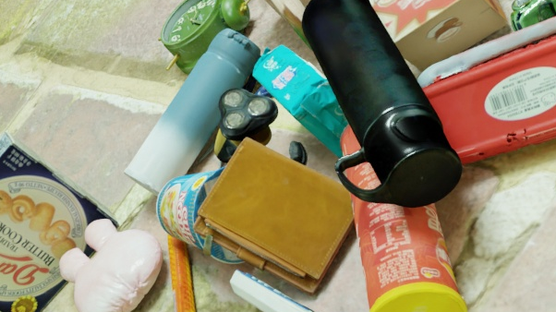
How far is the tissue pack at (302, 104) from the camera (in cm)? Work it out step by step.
Edges: (254, 66), (343, 155)
Real size across the line of sight ≈ 12.8 cm
Size in the image = √((343 − 254)² + (155 − 66)²) = 126 px
Focal length ≈ 850 px
Distance = focal length × real size ÷ size in the image = 850 × 12.8 ÷ 126 = 86.3 cm
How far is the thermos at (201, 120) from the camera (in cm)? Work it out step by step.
Edges: (247, 37), (145, 187)
Real size across the line of sight ≈ 21.7 cm
Size in the image = √((247 − 145)² + (187 − 37)²) = 181 px
Distance = focal length × real size ÷ size in the image = 850 × 21.7 ÷ 181 = 101.9 cm
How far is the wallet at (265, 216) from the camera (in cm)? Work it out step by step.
Edges: (213, 185), (341, 248)
Real size across the line of sight ≈ 13.2 cm
Size in the image = √((341 − 213)² + (248 − 185)²) = 143 px
Distance = focal length × real size ÷ size in the image = 850 × 13.2 ÷ 143 = 78.5 cm
